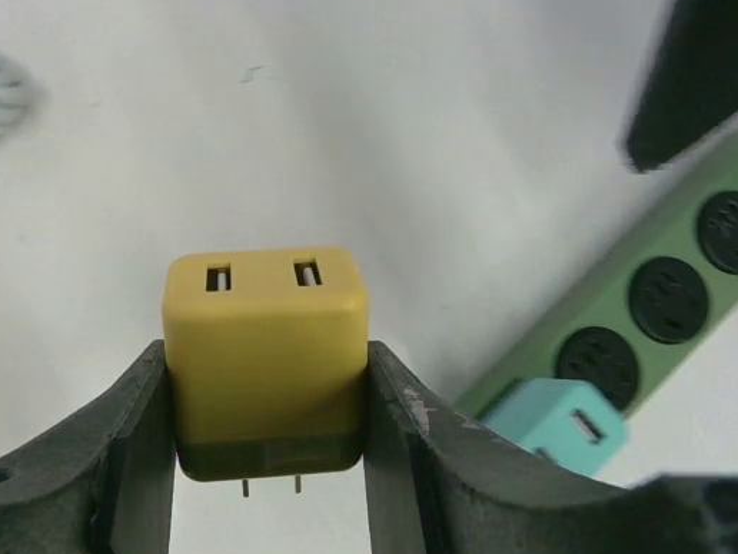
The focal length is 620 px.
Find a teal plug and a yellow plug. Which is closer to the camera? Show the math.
Teal plug: at (555, 417), depth ~ 19.6 cm
Yellow plug: at (265, 309), depth ~ 11.4 cm
Compare the depths: 11.4 < 19.6
Closer: yellow plug
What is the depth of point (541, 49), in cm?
29.8
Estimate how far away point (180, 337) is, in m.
0.115
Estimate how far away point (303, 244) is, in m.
0.274
